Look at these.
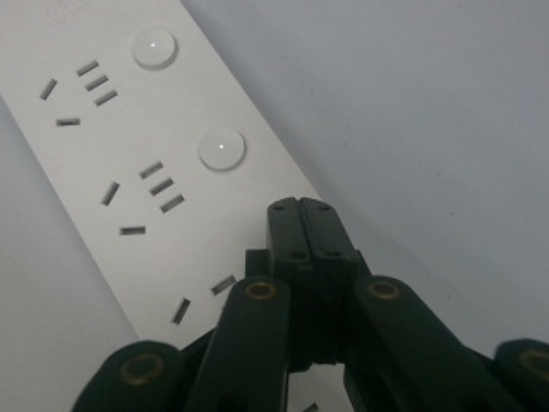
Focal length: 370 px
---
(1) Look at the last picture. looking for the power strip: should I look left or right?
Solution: Left
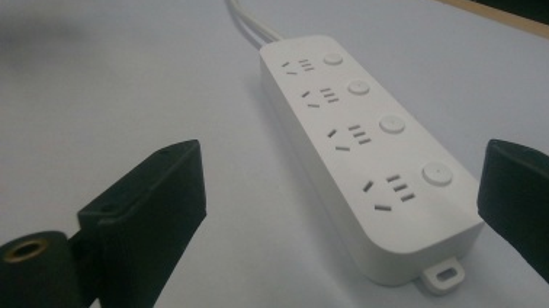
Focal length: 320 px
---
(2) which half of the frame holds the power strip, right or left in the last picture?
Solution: Right
